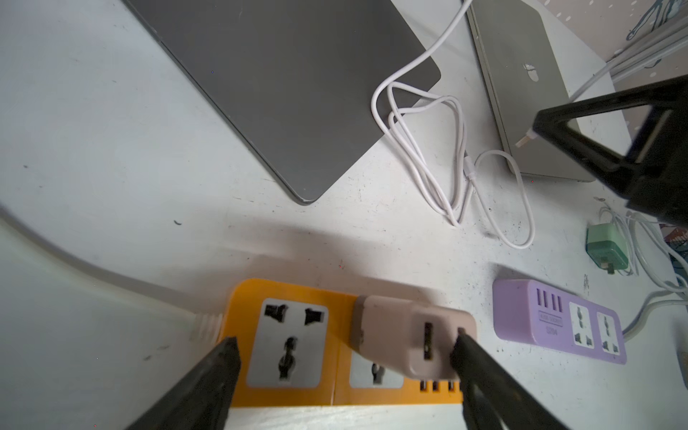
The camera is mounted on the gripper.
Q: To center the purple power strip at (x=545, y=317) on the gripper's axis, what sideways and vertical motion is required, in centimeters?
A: It's 17.0 cm to the right and 7.7 cm down in the gripper's frame.
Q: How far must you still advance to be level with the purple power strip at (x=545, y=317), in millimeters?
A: Something like 79 mm.
